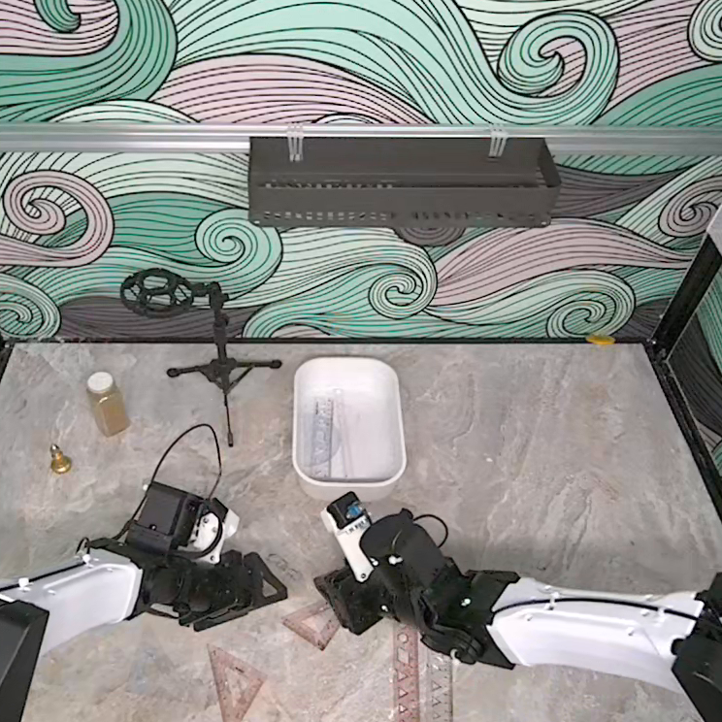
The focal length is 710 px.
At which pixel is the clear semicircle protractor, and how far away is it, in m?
(324, 433), 1.107 m
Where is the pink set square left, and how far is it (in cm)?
(238, 686), 85.6 cm
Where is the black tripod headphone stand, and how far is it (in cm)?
(161, 293), 97.3 cm
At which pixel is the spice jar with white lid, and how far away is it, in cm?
(112, 418), 108.7 cm
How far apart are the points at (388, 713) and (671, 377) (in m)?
0.809
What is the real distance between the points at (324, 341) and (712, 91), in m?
0.667
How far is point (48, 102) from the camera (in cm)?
96.0
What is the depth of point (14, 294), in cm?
120.3
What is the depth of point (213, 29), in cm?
88.3
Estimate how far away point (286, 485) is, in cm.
104.7
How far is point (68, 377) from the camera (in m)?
1.193
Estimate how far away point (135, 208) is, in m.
1.076
